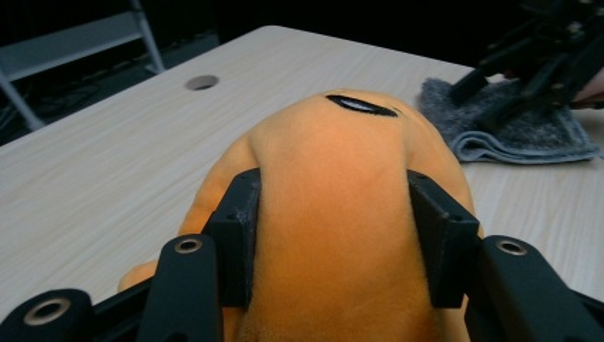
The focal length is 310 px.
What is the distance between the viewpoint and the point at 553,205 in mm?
264

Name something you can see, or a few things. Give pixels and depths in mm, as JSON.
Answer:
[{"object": "plush", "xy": [335, 150], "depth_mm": 90}]

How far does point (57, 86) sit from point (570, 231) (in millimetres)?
2452

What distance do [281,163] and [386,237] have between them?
3.7cm

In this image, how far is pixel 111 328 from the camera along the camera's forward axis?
0.06m

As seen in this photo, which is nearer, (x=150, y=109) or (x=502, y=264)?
(x=502, y=264)

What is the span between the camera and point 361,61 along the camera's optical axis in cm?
48.6

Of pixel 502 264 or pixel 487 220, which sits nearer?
pixel 502 264

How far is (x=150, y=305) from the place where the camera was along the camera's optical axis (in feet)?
0.17

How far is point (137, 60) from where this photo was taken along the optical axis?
2180mm

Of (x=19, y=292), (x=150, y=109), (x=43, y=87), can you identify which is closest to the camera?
(x=19, y=292)

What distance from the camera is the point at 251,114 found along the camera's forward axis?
1.287 feet

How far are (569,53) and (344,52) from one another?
0.32 meters

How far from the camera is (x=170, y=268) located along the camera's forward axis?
0.200 ft

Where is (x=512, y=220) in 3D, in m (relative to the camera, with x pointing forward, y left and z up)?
(0.256, -0.175, -0.041)

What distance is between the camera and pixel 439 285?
0.08 metres

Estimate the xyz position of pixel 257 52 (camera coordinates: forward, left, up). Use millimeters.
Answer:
(536, 78, 207)

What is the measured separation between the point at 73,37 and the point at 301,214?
2.18 metres
